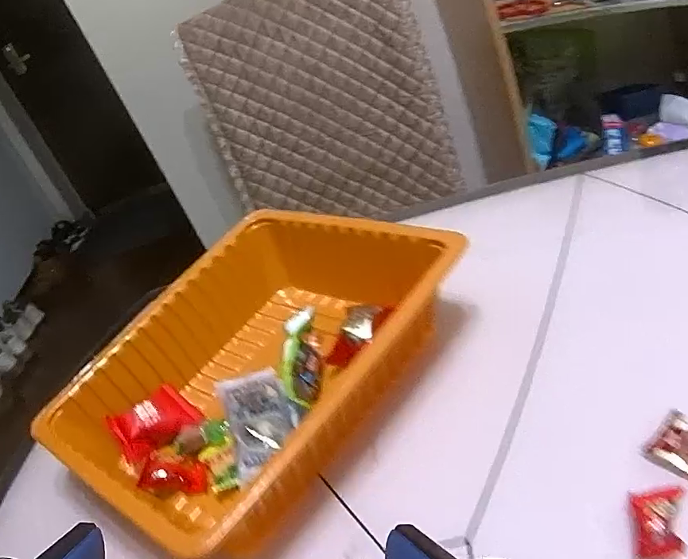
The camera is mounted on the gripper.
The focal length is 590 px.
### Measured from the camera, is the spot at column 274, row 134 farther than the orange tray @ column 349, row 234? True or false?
True.

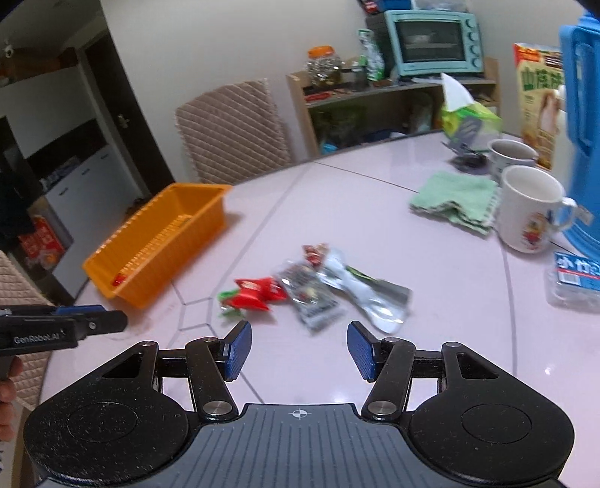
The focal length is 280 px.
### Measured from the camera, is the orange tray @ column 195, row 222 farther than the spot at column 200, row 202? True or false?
False.

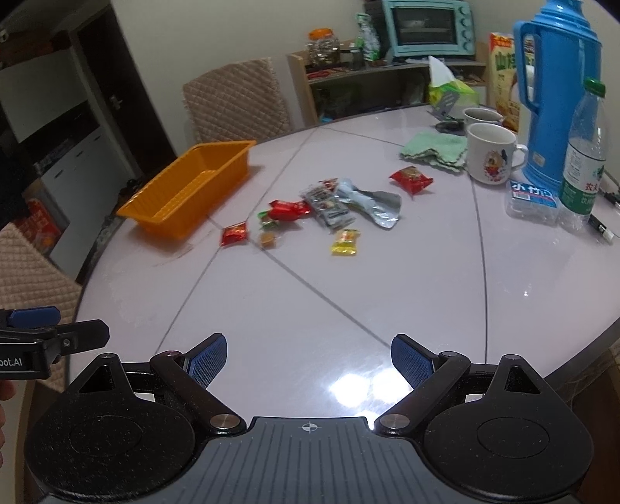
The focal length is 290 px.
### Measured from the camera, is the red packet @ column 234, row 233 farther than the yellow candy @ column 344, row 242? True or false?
True.

